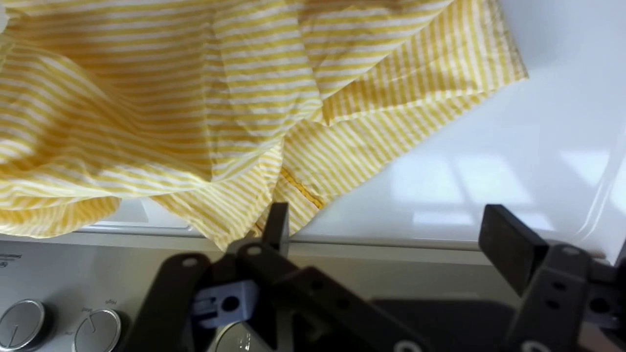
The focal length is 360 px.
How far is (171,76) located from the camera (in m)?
0.275

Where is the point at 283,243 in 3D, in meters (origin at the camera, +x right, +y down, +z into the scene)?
(-0.012, 0.025, 0.136)

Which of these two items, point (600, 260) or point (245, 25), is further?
point (600, 260)

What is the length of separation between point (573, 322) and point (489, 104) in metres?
0.271

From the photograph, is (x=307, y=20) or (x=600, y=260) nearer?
(x=307, y=20)

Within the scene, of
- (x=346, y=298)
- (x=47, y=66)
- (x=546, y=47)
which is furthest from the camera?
(x=546, y=47)

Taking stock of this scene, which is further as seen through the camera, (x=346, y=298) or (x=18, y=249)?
(x=18, y=249)

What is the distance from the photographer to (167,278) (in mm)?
99

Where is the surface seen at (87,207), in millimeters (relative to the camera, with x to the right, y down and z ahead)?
(-234, 31, 368)

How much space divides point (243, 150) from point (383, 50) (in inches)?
4.99

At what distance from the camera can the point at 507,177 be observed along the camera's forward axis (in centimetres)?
34.2

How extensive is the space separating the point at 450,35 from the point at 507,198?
0.169 meters

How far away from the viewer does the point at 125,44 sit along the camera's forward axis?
278mm

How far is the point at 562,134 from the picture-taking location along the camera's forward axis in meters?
0.315

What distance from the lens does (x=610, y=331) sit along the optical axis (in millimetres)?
113

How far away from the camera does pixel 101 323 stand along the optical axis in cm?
36.1

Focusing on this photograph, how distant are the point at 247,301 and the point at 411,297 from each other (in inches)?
10.72

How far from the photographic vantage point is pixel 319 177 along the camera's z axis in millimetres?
362

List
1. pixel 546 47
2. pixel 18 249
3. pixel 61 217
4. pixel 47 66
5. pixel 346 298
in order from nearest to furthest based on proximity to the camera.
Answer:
pixel 346 298
pixel 47 66
pixel 546 47
pixel 61 217
pixel 18 249

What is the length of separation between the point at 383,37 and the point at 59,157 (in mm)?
243

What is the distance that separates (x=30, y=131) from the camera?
24.1cm

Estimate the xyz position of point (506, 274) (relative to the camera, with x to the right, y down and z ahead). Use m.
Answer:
(0.073, 0.037, 0.138)

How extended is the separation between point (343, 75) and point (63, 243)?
39.1 centimetres
